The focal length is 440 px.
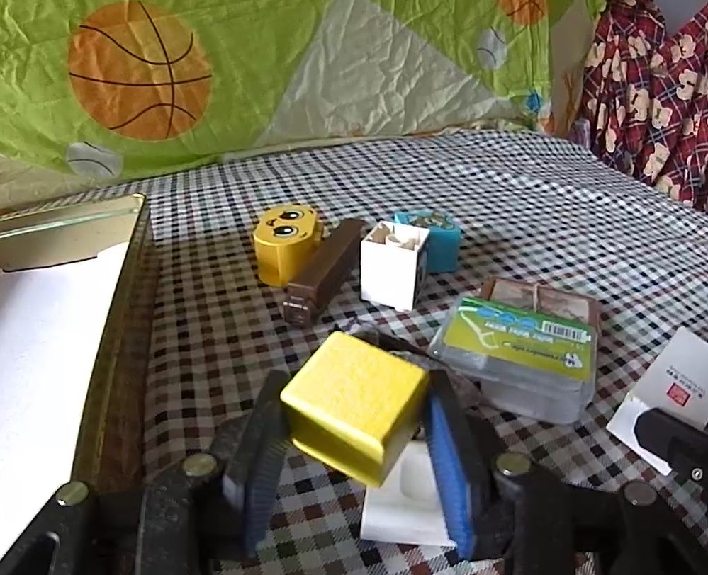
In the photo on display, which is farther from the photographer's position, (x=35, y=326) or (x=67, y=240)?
(x=67, y=240)

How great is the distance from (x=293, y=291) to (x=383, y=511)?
0.133 metres

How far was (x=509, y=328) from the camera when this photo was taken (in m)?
0.195

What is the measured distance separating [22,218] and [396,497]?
31.5 cm

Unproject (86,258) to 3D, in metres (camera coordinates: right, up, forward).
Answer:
(-0.204, 0.021, 0.284)

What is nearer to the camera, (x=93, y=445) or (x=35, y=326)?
(x=93, y=445)

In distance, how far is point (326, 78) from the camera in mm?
469

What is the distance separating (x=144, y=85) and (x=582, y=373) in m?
0.448

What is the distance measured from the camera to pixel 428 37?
496 millimetres

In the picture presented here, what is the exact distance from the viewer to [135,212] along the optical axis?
0.897ft

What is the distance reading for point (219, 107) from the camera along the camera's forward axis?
42.7 cm

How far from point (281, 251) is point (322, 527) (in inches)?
6.41

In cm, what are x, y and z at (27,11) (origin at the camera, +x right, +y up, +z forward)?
(-31.9, 26.5, 26.5)

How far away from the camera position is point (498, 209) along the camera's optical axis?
1.238 feet

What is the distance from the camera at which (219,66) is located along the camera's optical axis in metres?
0.402

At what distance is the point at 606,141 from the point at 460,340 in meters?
0.708

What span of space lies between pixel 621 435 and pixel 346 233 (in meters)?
0.201

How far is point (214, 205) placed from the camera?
15.08 inches

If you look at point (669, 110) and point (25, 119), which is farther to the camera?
point (669, 110)

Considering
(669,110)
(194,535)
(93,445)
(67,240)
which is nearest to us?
(194,535)

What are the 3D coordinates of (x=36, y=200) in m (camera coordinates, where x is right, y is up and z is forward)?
(-0.367, 0.098, 0.395)

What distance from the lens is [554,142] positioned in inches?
21.85

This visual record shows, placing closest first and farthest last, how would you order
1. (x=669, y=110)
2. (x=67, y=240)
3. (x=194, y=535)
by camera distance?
1. (x=194, y=535)
2. (x=67, y=240)
3. (x=669, y=110)
